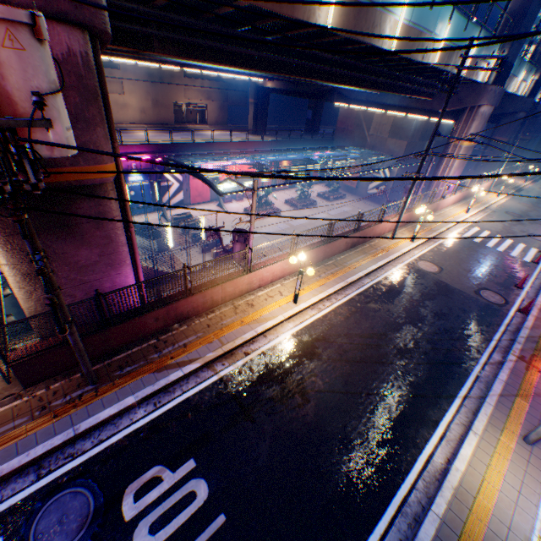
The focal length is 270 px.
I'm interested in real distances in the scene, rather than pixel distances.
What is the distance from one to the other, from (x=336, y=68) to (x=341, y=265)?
38.6ft

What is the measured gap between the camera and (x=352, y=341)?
10109 millimetres

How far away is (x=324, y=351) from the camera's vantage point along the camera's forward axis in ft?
31.5

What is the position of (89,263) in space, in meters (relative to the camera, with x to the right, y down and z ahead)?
(-5.51, -0.22, 8.23)

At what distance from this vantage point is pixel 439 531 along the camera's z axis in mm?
5699

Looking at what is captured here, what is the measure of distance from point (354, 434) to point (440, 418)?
111 inches

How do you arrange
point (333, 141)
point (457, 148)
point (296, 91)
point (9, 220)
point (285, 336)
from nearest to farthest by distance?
point (9, 220)
point (285, 336)
point (457, 148)
point (296, 91)
point (333, 141)

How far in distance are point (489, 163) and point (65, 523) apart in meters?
46.6

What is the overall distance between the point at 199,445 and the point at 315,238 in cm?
2537

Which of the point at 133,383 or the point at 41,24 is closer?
the point at 41,24

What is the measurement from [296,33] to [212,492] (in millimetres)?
15876

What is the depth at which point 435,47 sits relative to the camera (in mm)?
15508

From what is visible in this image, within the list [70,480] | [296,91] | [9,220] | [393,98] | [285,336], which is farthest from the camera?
[296,91]

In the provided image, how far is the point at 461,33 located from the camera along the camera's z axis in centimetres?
1647

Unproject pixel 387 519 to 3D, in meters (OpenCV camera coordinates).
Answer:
(2.57, 5.46, 5.93)

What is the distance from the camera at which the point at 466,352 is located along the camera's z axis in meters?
10.3

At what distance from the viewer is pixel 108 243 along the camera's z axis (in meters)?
8.30

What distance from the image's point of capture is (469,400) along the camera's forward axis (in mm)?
8586

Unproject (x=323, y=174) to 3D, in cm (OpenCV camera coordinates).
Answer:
(923, -1677, 4728)

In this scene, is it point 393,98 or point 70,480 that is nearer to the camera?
point 70,480

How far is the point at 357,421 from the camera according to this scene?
301 inches

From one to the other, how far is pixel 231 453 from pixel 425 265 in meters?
14.2

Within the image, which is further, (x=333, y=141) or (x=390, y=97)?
(x=333, y=141)
